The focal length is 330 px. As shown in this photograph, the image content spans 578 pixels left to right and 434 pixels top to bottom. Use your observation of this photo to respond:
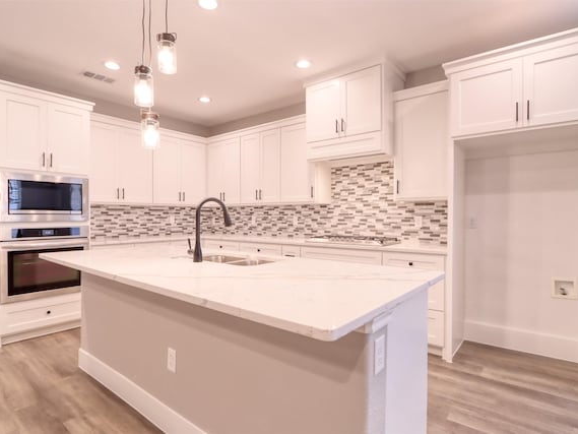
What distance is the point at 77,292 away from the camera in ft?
11.5

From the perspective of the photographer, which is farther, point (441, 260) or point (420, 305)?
point (441, 260)

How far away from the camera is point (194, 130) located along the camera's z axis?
5222 millimetres

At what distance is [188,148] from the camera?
4.82 meters

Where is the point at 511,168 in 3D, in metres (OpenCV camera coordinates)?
(1.97, -0.43, 2.94)

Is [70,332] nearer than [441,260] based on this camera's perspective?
No

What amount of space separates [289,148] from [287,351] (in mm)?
3078

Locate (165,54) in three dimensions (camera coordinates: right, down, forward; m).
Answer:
(-0.63, -0.83, 1.70)

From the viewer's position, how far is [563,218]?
2.74 metres

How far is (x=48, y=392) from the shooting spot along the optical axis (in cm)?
222

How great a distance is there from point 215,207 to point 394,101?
10.2ft

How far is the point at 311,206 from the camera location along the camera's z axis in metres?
4.20

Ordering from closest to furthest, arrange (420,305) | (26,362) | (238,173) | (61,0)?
(420,305), (61,0), (26,362), (238,173)

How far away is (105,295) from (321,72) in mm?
2759

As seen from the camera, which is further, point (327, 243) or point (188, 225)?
point (188, 225)

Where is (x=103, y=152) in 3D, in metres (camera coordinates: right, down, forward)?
(-2.18, -0.75, 3.93)

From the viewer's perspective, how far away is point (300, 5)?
7.60ft

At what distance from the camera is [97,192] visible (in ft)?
12.7

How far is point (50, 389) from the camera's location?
7.41 ft

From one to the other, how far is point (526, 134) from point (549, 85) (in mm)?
350

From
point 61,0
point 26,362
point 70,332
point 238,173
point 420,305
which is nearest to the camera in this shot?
point 420,305

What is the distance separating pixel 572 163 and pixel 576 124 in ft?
2.00

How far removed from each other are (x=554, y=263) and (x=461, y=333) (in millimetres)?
976
